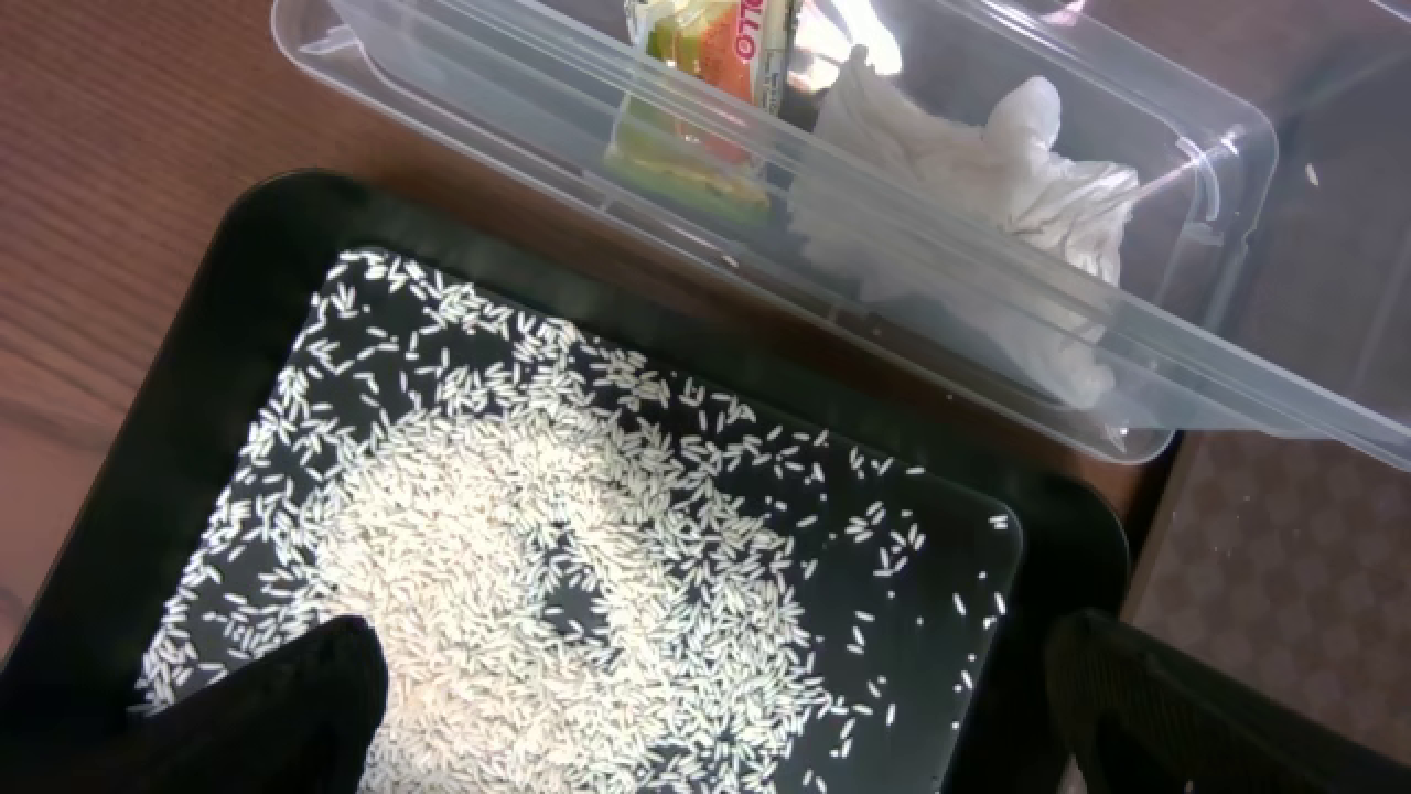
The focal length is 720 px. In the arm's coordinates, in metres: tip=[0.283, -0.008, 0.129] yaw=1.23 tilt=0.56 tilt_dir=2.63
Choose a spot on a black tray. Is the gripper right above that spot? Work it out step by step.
Black tray: pixel (305, 217)
Where the gripper would land: (660, 544)
Offset right in the picture ≈ -0.106 m
Offset up in the picture ≈ 0.096 m
Picture right, in the arm's axes = (cos(yaw), sin(yaw)) = (cos(1.23), sin(1.23)) = (0.334, 0.942)
Picture up, in the arm's axes = (-sin(yaw), cos(yaw)) = (-0.942, 0.334)
Move = offset right × picture right + offset up × picture up = -0.106 × (0.334, 0.942) + 0.096 × (-0.942, 0.334) = (-0.126, -0.068) m
Target = tip + move = (0.283, -0.008) + (-0.126, -0.068) = (0.157, -0.076) m
Distance to move = √((-0.126)² + (-0.068)²) = 0.143 m
Lined up (within 0.02 m)? 0.143 ≥ 0.02, so no
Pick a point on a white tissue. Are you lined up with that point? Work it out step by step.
White tissue: pixel (986, 166)
Where the gripper would land: (660, 544)
Offset right in the picture ≈ 0.093 m
Offset up in the picture ≈ 0.115 m
Picture right, in the arm's axes = (cos(yaw), sin(yaw)) = (cos(1.23), sin(1.23)) = (0.334, 0.942)
Picture up, in the arm's axes = (-sin(yaw), cos(yaw)) = (-0.942, 0.334)
Move = offset right × picture right + offset up × picture up = 0.093 × (0.334, 0.942) + 0.115 × (-0.942, 0.334) = (-0.077, 0.126) m
Target = tip + move = (0.283, -0.008) + (-0.077, 0.126) = (0.206, 0.118) m
Distance to move = √((-0.077)² + 0.126²) = 0.148 m
Lined up (within 0.02 m)? 0.148 ≥ 0.02, so no
